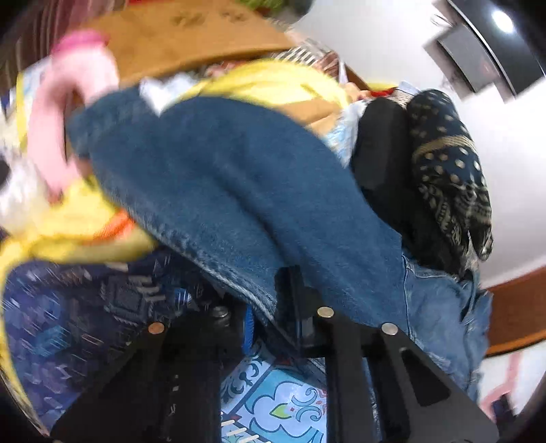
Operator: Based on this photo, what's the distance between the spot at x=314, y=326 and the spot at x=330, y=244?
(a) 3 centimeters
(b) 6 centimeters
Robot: (b)
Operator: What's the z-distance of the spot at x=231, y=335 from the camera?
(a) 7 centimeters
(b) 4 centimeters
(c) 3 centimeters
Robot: (a)
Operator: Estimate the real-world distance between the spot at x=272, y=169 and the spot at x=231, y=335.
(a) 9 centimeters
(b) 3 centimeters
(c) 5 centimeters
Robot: (a)
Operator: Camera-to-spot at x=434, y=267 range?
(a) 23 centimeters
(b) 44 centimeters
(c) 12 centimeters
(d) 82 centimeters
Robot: (a)
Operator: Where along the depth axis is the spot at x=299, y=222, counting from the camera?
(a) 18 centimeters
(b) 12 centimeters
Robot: (b)
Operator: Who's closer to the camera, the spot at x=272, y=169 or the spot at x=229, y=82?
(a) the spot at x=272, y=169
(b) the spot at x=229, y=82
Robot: (a)
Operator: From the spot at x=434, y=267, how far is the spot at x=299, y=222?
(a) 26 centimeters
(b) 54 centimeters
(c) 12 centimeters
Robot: (a)
